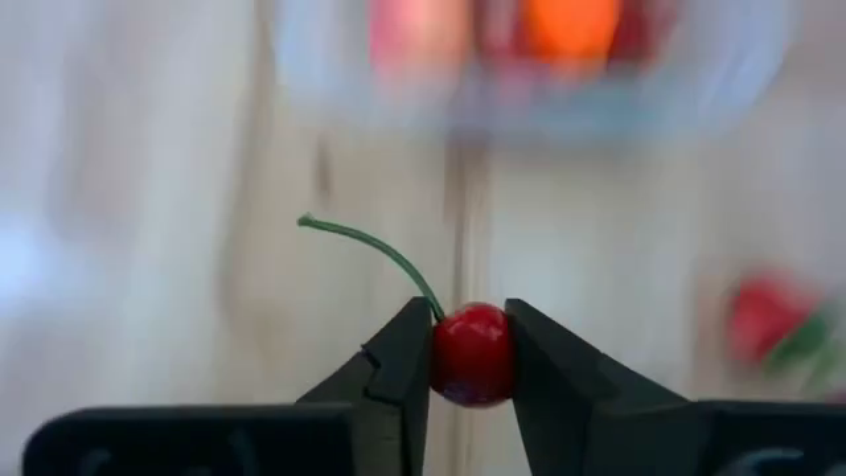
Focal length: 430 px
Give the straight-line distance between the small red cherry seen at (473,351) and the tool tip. Approx. 2.1 centimeters.
